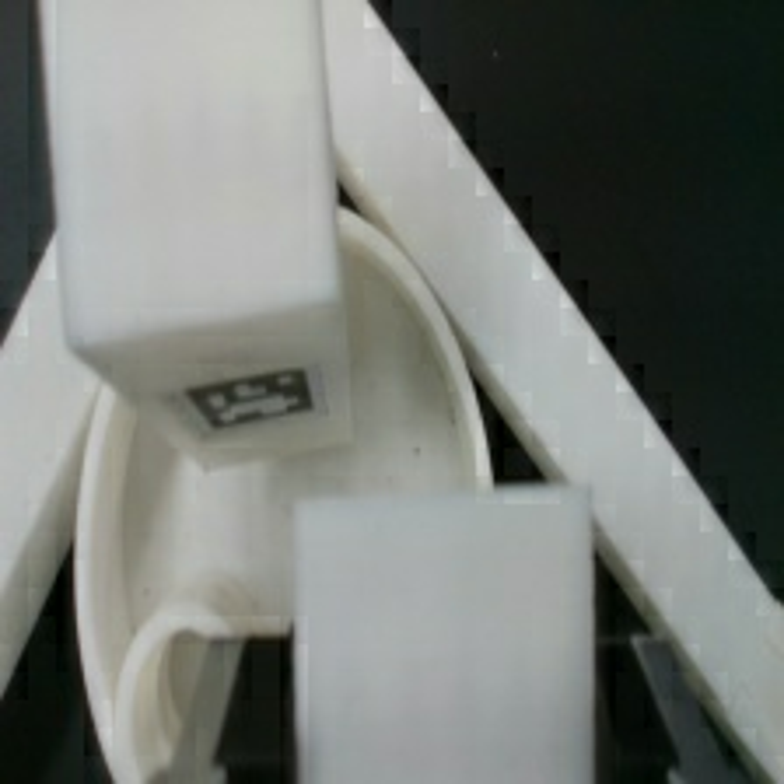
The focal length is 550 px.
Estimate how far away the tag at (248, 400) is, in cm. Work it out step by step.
Physical size: about 2.1 cm
Endpoints: (195, 409), (316, 389)
Size in pixels = sqrt((316 - 195)^2 + (409 - 389)^2) = 123 px
Distance from the camera = focal length * physical size / size in pixels = 550 * 2.1 / 123 = 9.4 cm
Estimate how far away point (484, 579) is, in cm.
7.4
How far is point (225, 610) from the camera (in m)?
0.143
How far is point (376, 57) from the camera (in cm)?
13.3
